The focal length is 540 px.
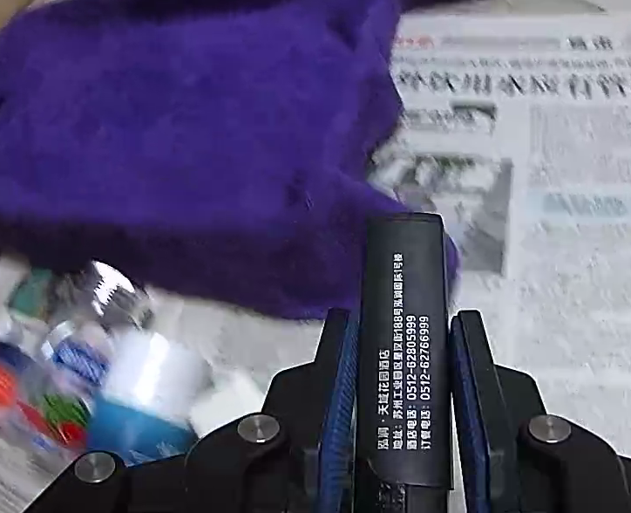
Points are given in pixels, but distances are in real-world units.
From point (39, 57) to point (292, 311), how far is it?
335mm

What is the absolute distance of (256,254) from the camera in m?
0.19

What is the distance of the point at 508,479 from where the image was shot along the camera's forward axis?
0.229 feet

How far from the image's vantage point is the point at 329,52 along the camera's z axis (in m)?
0.29

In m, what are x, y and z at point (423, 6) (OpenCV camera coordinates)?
(0.064, -0.154, 0.303)

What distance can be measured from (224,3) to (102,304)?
235 mm

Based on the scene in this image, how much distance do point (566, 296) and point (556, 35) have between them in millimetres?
163

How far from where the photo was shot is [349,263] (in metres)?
0.19

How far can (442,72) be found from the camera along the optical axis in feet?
0.86

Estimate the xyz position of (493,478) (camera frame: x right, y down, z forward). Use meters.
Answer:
(0.024, 0.033, 0.070)

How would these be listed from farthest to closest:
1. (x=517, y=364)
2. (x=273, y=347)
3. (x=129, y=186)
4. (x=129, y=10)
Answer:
(x=129, y=10) → (x=129, y=186) → (x=273, y=347) → (x=517, y=364)

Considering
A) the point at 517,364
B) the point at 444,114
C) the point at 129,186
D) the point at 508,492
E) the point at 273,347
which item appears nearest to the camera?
the point at 508,492

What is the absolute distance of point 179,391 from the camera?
0.567ft

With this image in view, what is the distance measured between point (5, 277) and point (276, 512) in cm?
25.8

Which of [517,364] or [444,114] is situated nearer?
[517,364]

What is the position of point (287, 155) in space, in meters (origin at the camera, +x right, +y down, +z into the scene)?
(-0.014, -0.047, 0.249)

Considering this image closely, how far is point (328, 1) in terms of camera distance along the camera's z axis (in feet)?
1.01

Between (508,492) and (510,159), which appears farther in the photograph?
(510,159)

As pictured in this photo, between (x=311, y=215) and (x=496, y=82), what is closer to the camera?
(x=311, y=215)

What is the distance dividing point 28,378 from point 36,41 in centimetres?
32.8

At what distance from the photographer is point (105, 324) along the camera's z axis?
19.9 centimetres

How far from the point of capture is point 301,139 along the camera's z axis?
0.25 metres

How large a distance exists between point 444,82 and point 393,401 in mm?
196
